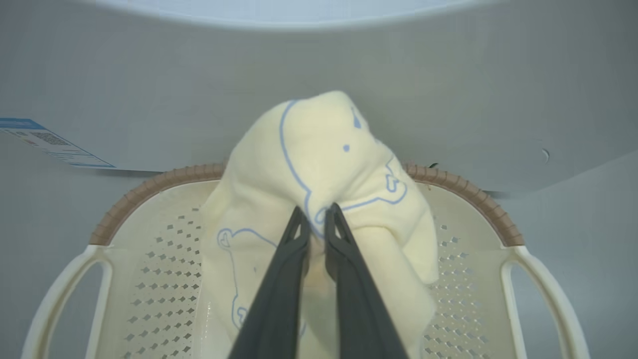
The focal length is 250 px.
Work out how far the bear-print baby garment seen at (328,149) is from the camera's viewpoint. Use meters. 0.088 meters
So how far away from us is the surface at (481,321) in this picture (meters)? 0.157 meters
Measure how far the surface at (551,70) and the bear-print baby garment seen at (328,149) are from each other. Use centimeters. 14.4 centimeters
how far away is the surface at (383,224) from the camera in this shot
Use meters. 0.101 meters
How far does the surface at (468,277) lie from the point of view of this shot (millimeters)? 170 millimeters
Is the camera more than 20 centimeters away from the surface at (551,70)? No
